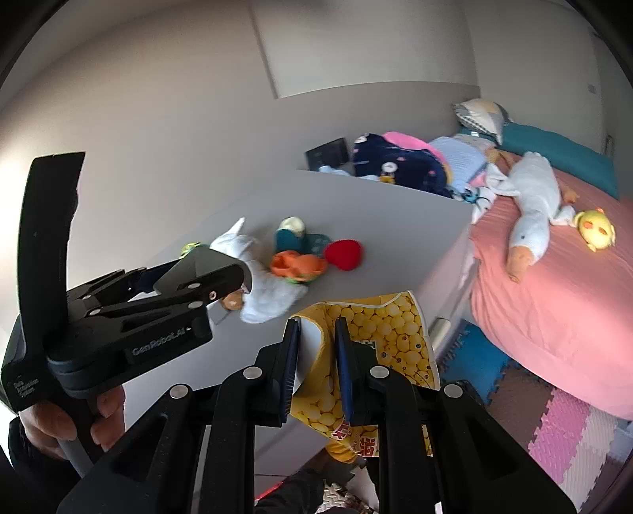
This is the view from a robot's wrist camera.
The distance from point <380, 142> to the yellow snack bag at <379, 336> is sixty-eight centimetres.
From where the picture was taken, the yellow snack bag at <379, 336> is about thirteen centimetres away.
Point <390, 384> lies at a distance from point <178, 265> of about seventeen centimetres.
Seen from the camera, point <264, 212> lies at a depth of forty-eight centimetres.
The depth of point <425, 228> is thirty-two centimetres.
The camera sees point <380, 142> at a depth of sixty-five centimetres.
Measured from the camera, point <207, 177> is fifty centimetres away.
